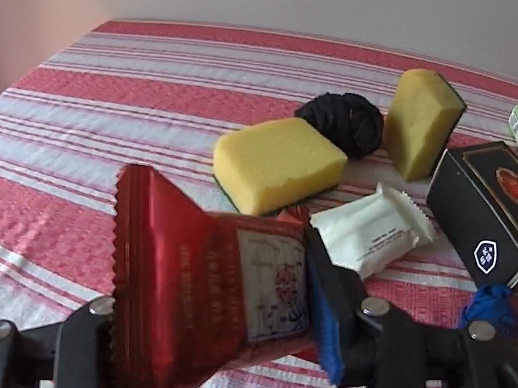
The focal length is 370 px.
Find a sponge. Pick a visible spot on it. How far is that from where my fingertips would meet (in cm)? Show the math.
Where the fingertips would meet: at (242, 241), depth ≈ 13.1 cm
Sponge: at (271, 164), depth ≈ 20.8 cm
Ahead = object depth - fingertip depth = 20.8 - 13.1 = 7.7 cm
Right of the fingertips ≈ 1.6 cm
Down from the fingertips ≈ -2.4 cm
Straight-line distance = √(ahead² + right² + down²) = √(7.7² + 1.6² + (-2.4)²) = 8.2 cm
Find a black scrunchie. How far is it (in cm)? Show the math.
Pixel: (347, 118)
Edge pixels: (317, 97), (379, 144)
Size in pixels = √((379 - 317)² + (144 - 97)²) = 78 px
True size ≈ 5.5 cm
Distance = focal length · true size / size in pixels = 370 · 5.5 / 78 = 26.1 cm
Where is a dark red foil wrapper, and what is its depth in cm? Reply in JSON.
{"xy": [182, 320], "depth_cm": 7.7}
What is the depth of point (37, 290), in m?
0.166
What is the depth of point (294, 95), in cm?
33.3
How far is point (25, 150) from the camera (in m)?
0.262
